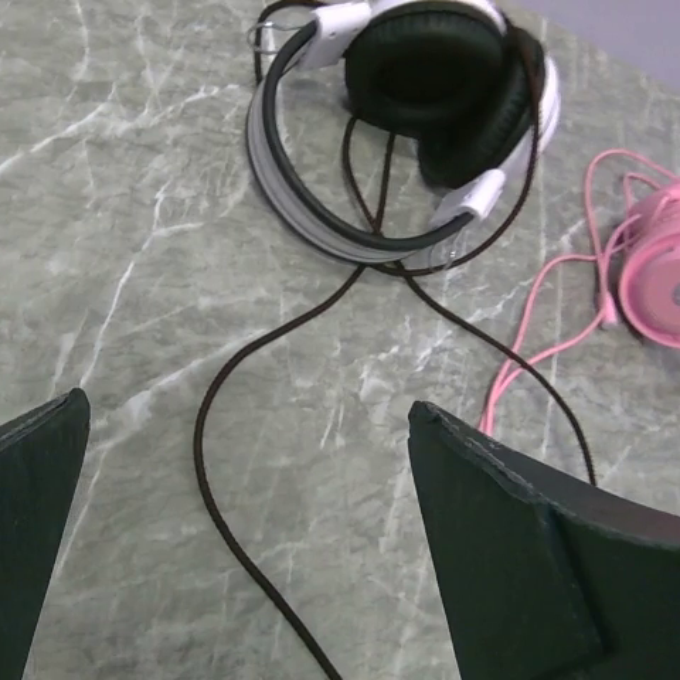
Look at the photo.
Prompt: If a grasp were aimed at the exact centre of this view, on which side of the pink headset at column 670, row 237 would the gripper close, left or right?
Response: left

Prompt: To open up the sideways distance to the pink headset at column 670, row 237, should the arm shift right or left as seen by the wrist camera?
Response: left

